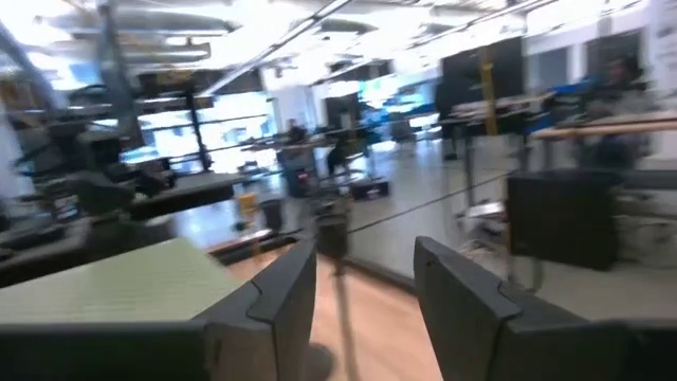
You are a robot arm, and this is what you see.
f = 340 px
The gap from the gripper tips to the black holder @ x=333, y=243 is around 5.7 inches.
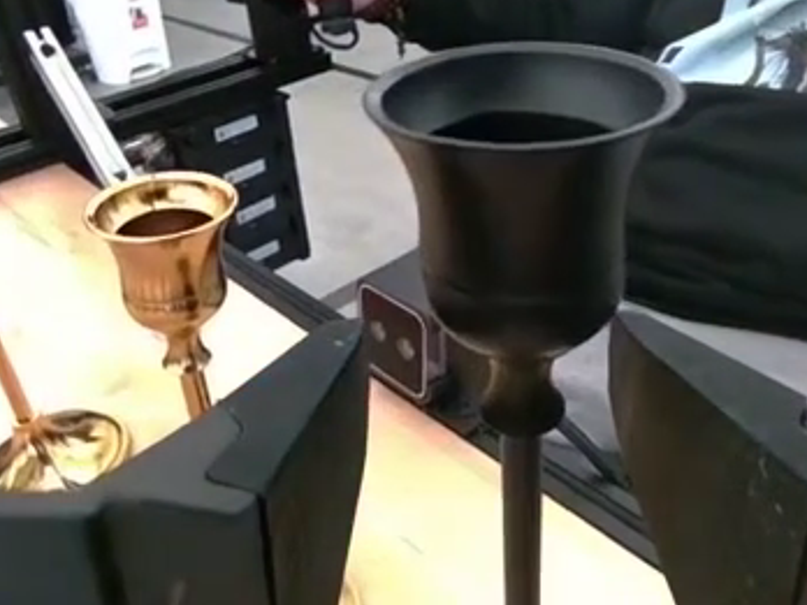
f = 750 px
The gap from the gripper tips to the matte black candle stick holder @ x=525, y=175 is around 1.7 inches.
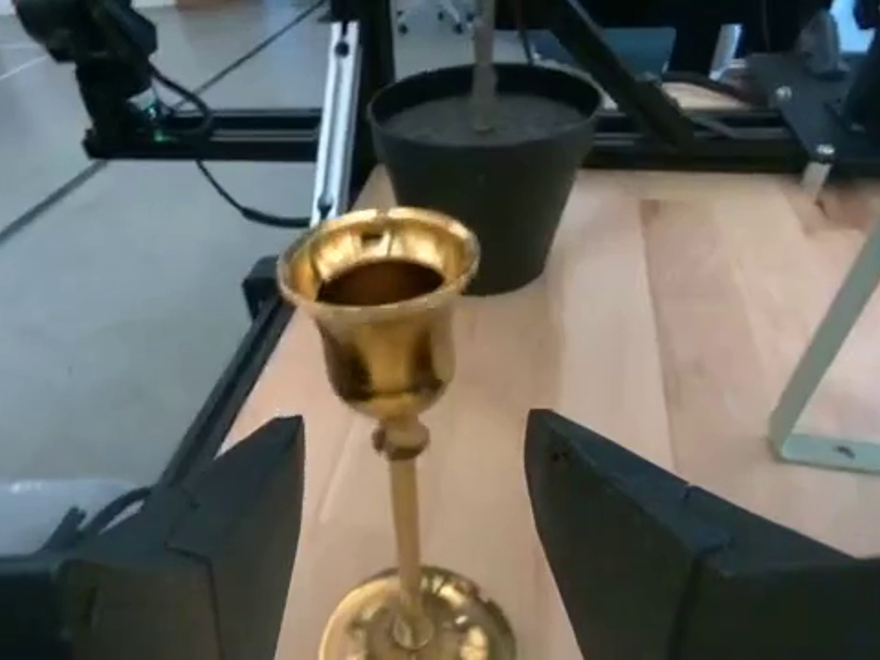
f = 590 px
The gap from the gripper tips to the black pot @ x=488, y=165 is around 7.6 inches.
